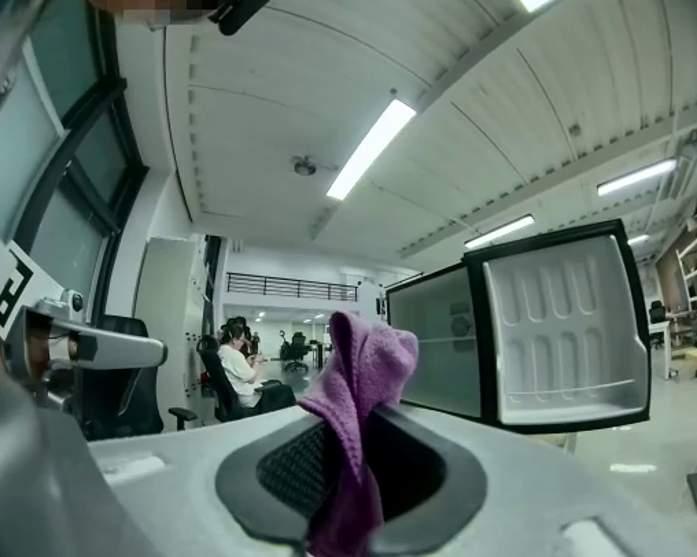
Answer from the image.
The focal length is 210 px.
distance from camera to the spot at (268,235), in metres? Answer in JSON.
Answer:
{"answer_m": 3.20}
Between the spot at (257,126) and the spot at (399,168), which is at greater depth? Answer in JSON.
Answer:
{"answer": "spot at (399,168)"}
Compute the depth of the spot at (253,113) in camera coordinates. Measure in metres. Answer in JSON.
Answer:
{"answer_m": 1.49}
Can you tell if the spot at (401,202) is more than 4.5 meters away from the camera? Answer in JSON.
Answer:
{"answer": false}
